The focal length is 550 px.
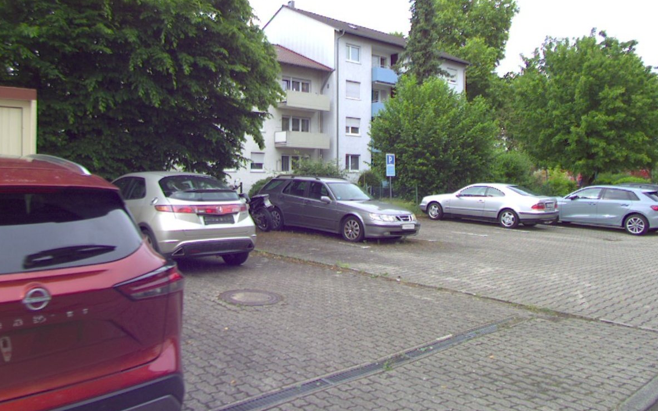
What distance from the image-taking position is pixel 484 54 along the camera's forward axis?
2219 inches

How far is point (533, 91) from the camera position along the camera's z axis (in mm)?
33530

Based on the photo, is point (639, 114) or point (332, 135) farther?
point (332, 135)

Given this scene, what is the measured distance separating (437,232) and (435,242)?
2375 millimetres

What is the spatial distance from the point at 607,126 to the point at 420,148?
1556 centimetres

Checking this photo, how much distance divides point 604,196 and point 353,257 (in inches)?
465

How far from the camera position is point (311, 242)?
1222 cm

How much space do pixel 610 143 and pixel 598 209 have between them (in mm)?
15350

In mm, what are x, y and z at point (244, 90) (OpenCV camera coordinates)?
(-1966, -2539, 12457)

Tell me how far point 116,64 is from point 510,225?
12.8m

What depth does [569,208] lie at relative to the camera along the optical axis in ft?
63.5

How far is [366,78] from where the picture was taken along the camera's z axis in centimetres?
4394

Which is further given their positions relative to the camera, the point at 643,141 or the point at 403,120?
the point at 643,141

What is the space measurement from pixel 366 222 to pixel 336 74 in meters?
30.5

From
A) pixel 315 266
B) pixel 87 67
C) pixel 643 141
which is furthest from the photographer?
pixel 643 141

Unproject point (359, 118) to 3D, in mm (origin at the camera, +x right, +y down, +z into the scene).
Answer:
(2337, -6660, 43612)

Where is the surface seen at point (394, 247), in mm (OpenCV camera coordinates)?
(1358, 846, 11900)

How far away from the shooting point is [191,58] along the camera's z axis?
11131mm

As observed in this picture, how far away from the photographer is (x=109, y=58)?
1117cm

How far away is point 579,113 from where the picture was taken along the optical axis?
33.2 metres

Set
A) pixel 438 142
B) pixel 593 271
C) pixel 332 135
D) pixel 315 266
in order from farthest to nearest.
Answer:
pixel 332 135, pixel 438 142, pixel 593 271, pixel 315 266

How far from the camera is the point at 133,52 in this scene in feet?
35.3

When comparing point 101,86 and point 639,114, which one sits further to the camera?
point 639,114
